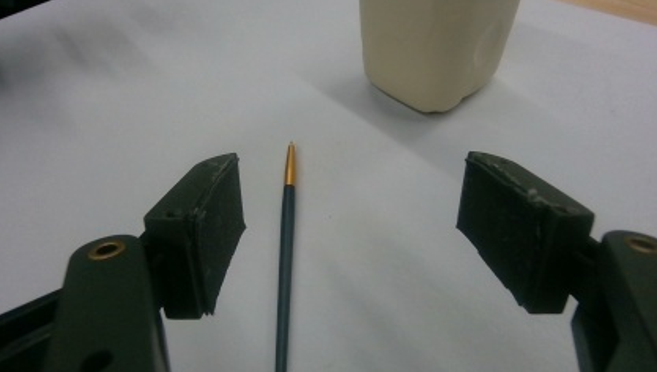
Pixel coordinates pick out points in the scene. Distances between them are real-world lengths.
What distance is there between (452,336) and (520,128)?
0.147 metres

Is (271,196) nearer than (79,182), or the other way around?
(271,196)

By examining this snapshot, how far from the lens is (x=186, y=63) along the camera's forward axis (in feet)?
1.071

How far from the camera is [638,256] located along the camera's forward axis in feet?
0.215

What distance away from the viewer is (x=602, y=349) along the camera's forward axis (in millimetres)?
65

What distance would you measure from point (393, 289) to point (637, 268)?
0.383 ft

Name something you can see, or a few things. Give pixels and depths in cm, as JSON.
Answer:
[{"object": "cup", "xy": [437, 48], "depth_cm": 20.6}, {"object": "pen", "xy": [285, 248], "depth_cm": 19.0}]

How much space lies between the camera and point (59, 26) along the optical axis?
0.424 metres

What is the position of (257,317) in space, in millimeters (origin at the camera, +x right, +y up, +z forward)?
(-35, -66, 170)

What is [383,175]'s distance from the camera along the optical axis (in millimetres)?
215

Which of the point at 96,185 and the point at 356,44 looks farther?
the point at 356,44

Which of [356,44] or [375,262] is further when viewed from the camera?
[356,44]

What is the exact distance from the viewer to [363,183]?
213mm

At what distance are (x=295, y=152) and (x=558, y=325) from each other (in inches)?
6.83

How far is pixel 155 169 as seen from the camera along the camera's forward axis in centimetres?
24.4

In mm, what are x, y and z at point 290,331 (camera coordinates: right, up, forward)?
(-18, -71, 165)

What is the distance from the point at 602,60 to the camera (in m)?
0.260

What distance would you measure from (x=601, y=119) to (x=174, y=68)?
34.9 cm
